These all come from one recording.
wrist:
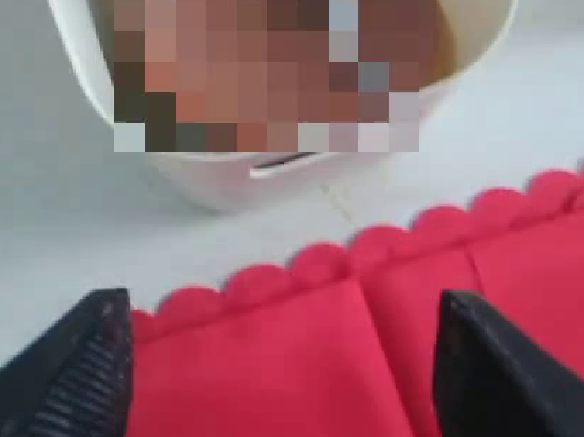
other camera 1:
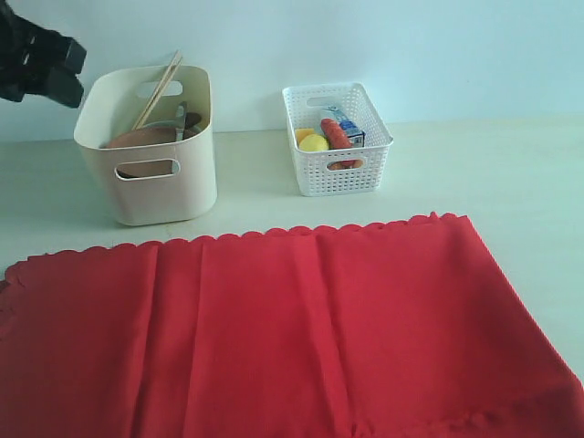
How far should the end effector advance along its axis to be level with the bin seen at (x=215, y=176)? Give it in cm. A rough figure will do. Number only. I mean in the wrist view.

15

